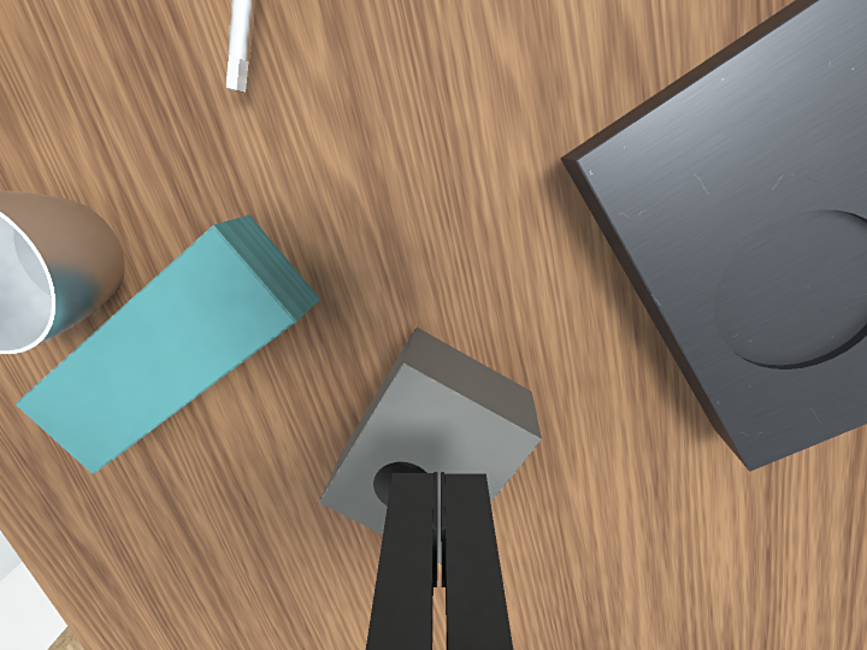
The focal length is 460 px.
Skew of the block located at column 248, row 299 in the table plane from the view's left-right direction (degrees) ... 37
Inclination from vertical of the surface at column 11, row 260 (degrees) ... 15
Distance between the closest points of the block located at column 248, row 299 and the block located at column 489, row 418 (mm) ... 41
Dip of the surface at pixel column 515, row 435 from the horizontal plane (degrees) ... 1
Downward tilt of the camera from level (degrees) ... 68
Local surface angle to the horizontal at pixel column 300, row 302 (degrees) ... 90
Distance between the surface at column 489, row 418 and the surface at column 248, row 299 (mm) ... 98
